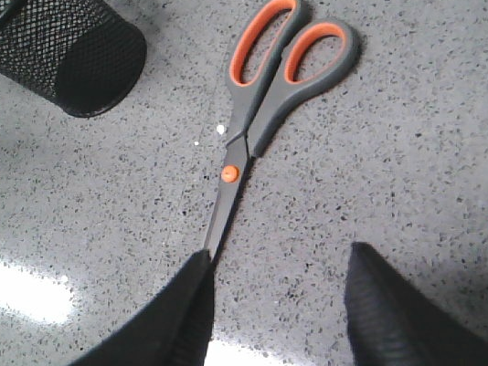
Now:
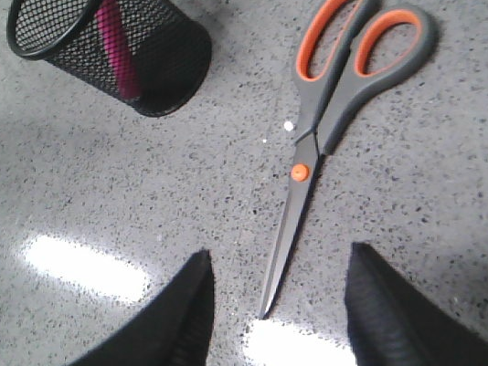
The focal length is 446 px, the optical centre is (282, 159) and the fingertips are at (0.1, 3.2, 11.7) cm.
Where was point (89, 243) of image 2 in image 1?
[7, 247]
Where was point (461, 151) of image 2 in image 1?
[378, 154]
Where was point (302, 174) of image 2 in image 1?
[232, 176]
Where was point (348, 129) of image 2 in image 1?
[277, 133]
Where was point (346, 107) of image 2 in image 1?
[276, 112]
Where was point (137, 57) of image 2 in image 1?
[67, 55]
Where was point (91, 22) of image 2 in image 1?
[18, 16]
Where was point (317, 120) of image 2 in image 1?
[248, 124]
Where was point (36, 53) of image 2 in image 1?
out of view
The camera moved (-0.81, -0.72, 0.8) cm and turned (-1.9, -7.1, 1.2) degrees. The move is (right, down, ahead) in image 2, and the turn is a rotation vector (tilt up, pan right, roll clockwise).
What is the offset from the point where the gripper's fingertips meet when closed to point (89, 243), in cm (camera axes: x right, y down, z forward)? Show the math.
Match in image 1: (7, 247)
Lens distortion: small
Without the rotation = (7, 247) rotated by (1.9, 7.1, -1.2) degrees = (81, 231)
Shift in y = 231 - 243 = -12 px
Pixels from centre = 231 - 159 = 72 px
Depth = (focal length * move down - pixels from centre * move ahead) / shift = (446 * (-0.72) - 72 * 0.8) / (-12) = (-321.12 - 57.6) / (-12) = -378.72 / (-12) = 31.6 cm
Right of the camera: about -13.5 cm
Down from the camera: about 5.9 cm
Offset = (right, down, depth) - fingertips = (-13.5, 5.9, 31.6) - (0.1, 3.2, 11.7) = (-13.6, 2.7, 19.9) cm
Would the fingertips close on that exact spot? no
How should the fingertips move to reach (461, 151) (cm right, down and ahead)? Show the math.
Match in image 1: (378, 154)
Lens distortion: small
Without the rotation = (378, 154) rotated by (1.9, 7.1, -1.2) degrees = (438, 136)
Shift in x = 438 - 461 = -23 px
Pixels from centre = 438 - 282 = 156 px
Depth = (focal length * move right - pixels from centre * move ahead) / shift = (446 * (-0.81) - 156 * 0.8) / (-23) = (-361.26 - 124.8) / (-23) = -486.06 / (-23) = 21.1 cm
Right of the camera = (x - centre x) * depth / focal length = (461 - 282) * 21.1 / 446 = 8.5 cm
Down from the camera = (y - centre y) * depth / focal length = (151 - 159) * 21.1 / 446 = -0.4 cm
Offset = (right, down, depth) - fingertips = (8.5, -0.4, 21.1) - (0.1, 3.2, 11.7) = (8.4, -3.6, 9.4) cm
Would the fingertips close on that exact spot? no
